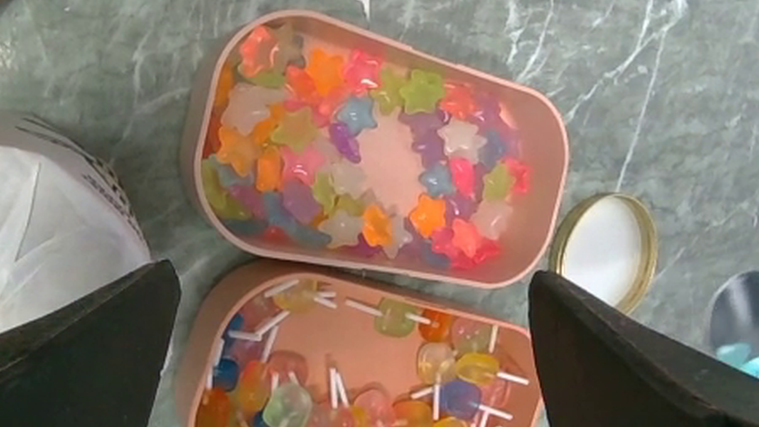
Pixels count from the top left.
I need the approach-axis distance from the fingertips to the gold lid.
Options: 274 millimeters | 181 millimeters
181 millimeters

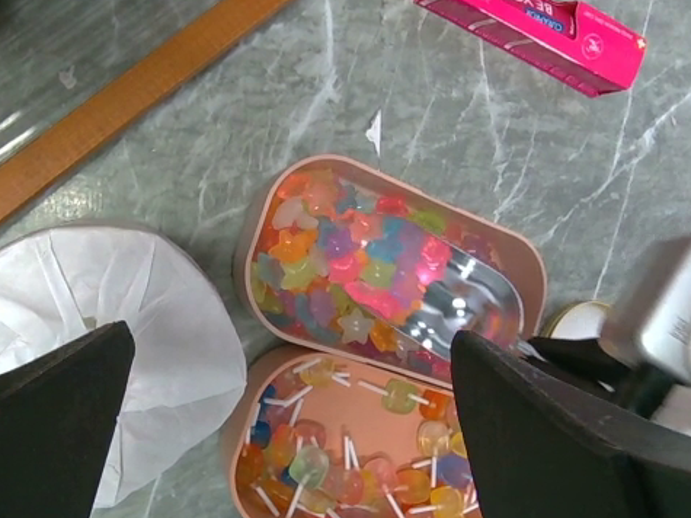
I need the approach-axis distance from the fingertips to the white bag at (69, 280).
Options: 81 millimeters | 40 millimeters
40 millimeters

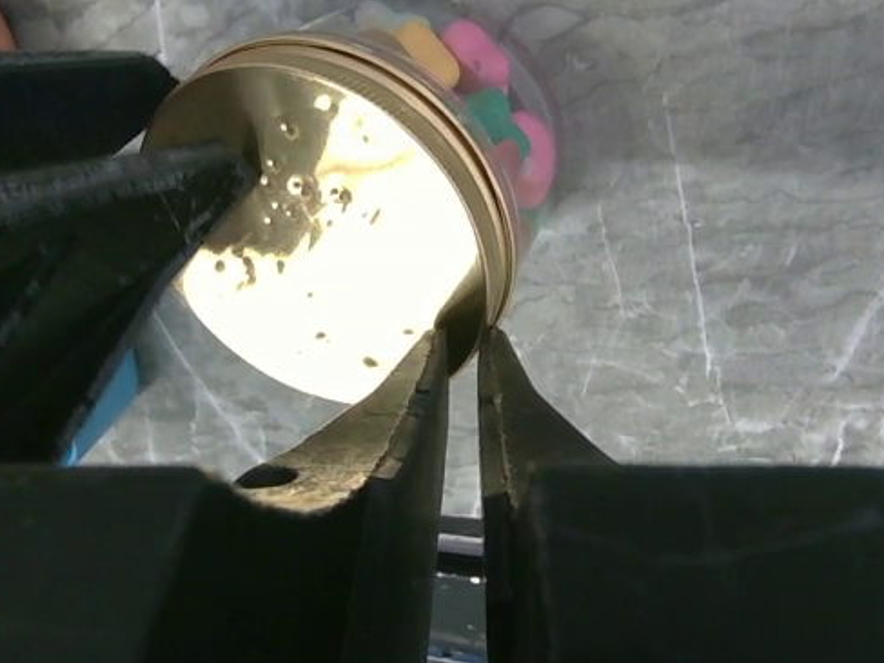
I need the approach-axis distance from the fingertips to the gold lid.
13 millimeters

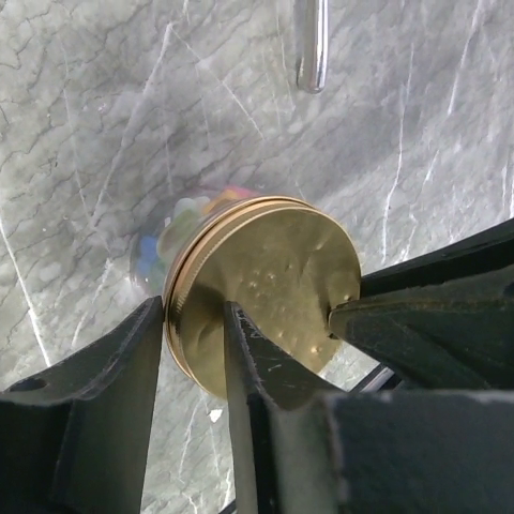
I need the approach-axis distance from the fingertips to the gold lid.
Options: 62 millimeters | 17 millimeters | 32 millimeters | 118 millimeters
17 millimeters

